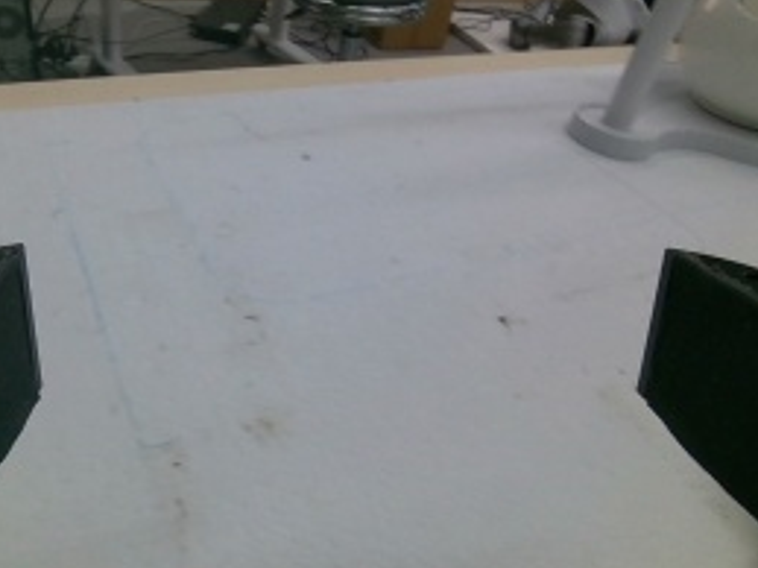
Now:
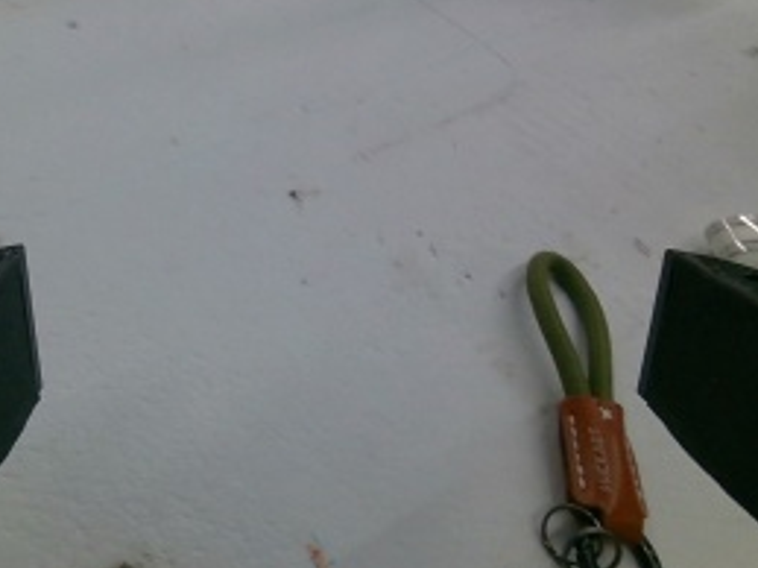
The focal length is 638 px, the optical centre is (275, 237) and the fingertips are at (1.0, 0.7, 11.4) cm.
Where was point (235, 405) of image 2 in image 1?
[462, 490]
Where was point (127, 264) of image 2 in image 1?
[364, 356]
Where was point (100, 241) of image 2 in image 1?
[340, 333]
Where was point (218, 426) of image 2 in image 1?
[448, 505]
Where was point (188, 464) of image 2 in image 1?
[424, 533]
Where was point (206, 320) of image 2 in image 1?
[433, 413]
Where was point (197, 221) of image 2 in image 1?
[420, 329]
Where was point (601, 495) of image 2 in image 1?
out of view
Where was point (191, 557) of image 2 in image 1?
out of view
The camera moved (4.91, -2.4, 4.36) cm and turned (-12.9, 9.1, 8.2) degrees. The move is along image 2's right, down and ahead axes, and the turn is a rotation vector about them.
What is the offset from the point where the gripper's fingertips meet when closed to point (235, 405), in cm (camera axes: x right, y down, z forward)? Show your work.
Match in image 1: (462, 490)
Lens distortion: small
Corrected for the turn = (462, 490) rotated by (12.9, -9.1, -8.2) degrees = (370, 310)
Parallax in x = 370 − 235 = 135 px
Pixels from centre = 370 − 275 = 95 px
Depth = (focal length × move right − pixels from centre × move ahead) / parallax = (638 × 4.91 − 95 × 4.36) / 135 = (3132.58 − 414.2) / 135 = 2718.38 / 135 = 20.1 cm
Right of the camera = (x − centre x) × depth / focal length = (235 − 275) × 20.1 / 638 = -1.3 cm
Down from the camera = (y − centre y) × depth / focal length = (405 − 237) × 20.1 / 638 = 5.3 cm
From the fingertips = (right, down, depth) − fingertips = (-1.3, 5.3, 20.1) − (1.0, 0.7, 11.4) = (-2.3, 4.6, 8.7) cm
Would closing now pinch that exact spot? no
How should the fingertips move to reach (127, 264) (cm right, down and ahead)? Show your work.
Match in image 1: (364, 356)
Lens distortion: small
Corrected for the turn = (364, 356) rotated by (12.9, -9.1, -8.2) degrees = (267, 204)
Parallax in x = 267 − 127 = 140 px
Pixels from centre = 267 − 275 = -8 px
Depth = (focal length × move right − pixels from centre × move ahead) / parallax = (638 × 4.91 − (-8) × 4.36) / 140 = (3132.58 − (-34.88)) / 140 = 3167.46 / 140 = 22.6 cm
Right of the camera = (x − centre x) × depth / focal length = (127 − 275) × 22.6 / 638 = -5.2 cm
Down from the camera = (y − centre y) × depth / focal length = (264 − 237) × 22.6 / 638 = 1.0 cm
From the fingertips = (right, down, depth) − fingertips = (-5.2, 1.0, 22.6) − (1.0, 0.7, 11.4) = (-6.2, 0.3, 11.2) cm
Would closing now pinch that exact spot? no
